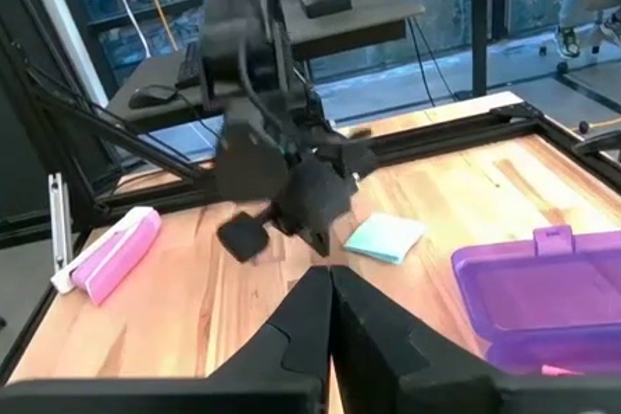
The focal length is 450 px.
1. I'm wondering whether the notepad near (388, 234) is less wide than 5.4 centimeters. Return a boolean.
False
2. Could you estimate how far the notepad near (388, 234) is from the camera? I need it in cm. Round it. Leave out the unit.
56
